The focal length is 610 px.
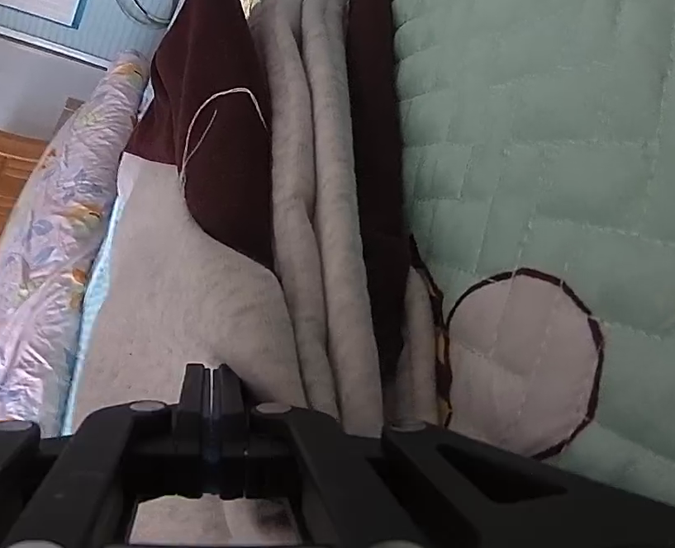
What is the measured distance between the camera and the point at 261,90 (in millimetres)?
174

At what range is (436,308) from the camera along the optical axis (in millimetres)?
146

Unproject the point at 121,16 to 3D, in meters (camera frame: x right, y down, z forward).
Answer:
(-0.943, -1.169, 2.486)

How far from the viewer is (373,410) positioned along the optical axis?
0.126m

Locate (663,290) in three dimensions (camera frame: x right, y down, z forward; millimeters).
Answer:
(52, 3, 88)

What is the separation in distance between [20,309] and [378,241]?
1.217 metres

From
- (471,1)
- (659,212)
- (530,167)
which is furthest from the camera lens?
(471,1)

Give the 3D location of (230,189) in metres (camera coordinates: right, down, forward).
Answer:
(-0.027, -0.022, 0.157)

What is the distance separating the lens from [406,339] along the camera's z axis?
140 millimetres

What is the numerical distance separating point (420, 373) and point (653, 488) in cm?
6.4

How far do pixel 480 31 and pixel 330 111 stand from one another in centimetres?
4.8

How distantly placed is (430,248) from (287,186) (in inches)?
1.54

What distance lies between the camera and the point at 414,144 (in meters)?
0.175

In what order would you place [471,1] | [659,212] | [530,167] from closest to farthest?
[659,212]
[530,167]
[471,1]

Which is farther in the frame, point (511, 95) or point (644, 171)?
point (511, 95)

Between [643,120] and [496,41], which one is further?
[496,41]

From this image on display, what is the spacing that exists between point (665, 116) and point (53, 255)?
134.5 centimetres

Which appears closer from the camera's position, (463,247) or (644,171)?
(644,171)

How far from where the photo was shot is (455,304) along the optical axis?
13.9 centimetres

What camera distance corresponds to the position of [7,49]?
244.1 cm

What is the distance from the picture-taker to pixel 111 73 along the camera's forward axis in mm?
1690

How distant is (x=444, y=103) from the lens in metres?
0.165

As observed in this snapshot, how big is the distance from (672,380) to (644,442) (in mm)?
10
